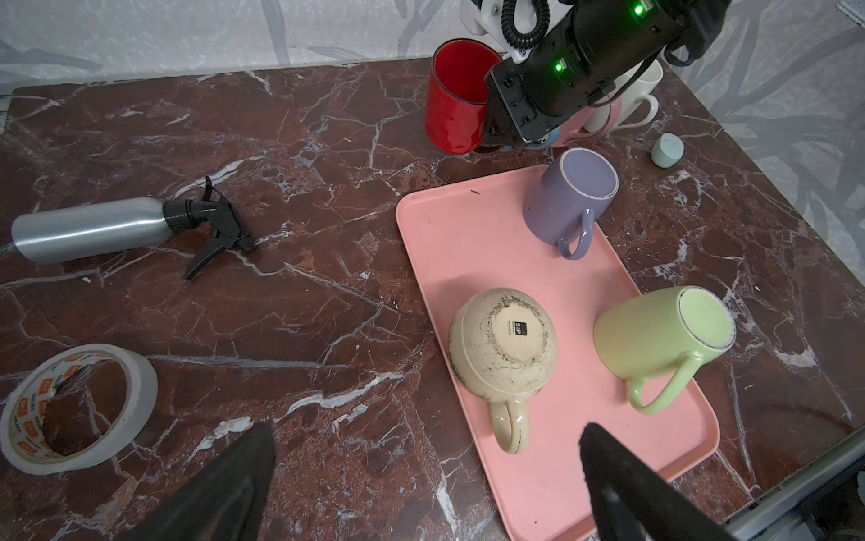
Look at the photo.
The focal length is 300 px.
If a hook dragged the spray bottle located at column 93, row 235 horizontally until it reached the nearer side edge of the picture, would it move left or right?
left
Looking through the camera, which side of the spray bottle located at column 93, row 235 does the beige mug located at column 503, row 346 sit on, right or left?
right
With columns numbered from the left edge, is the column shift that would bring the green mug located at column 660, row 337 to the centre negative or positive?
negative
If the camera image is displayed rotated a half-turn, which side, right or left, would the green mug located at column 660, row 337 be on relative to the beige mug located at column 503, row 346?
left
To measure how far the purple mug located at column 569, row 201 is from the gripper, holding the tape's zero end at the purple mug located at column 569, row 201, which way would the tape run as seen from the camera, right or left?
left
